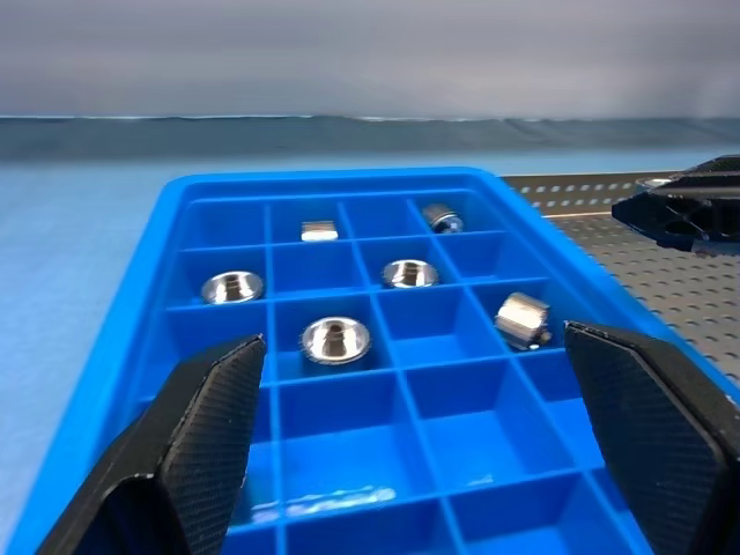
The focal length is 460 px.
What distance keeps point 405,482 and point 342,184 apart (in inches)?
8.18

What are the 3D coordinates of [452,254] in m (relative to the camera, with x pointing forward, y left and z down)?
(0.305, -0.055, -0.018)

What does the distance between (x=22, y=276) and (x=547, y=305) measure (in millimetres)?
331

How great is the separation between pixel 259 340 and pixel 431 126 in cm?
59.0

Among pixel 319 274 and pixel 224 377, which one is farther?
pixel 319 274

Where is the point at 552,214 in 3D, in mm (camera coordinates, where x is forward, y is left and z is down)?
(430, -172, -63)

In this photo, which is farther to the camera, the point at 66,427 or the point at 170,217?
the point at 170,217

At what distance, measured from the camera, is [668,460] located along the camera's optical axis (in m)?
0.068

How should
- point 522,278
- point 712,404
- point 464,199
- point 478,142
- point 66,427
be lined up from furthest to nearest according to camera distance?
point 478,142
point 464,199
point 522,278
point 66,427
point 712,404

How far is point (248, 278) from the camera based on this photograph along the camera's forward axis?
262mm

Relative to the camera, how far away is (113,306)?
0.190 m

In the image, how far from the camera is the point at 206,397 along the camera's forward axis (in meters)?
0.072

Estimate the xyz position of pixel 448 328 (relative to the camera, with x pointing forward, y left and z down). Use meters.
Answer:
(0.264, -0.045, 0.028)

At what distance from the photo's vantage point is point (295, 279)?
0.933 feet

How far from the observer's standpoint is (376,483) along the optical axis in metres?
0.189

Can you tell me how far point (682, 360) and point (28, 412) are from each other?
0.864 feet

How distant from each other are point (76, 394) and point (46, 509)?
4.1 cm

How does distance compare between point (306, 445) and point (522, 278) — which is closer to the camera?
point (306, 445)

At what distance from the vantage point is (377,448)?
0.663ft

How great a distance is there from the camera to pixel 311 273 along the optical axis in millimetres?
286

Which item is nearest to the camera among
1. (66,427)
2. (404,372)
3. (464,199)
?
(66,427)

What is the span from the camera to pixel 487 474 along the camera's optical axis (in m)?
0.196

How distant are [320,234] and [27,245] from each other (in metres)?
0.224
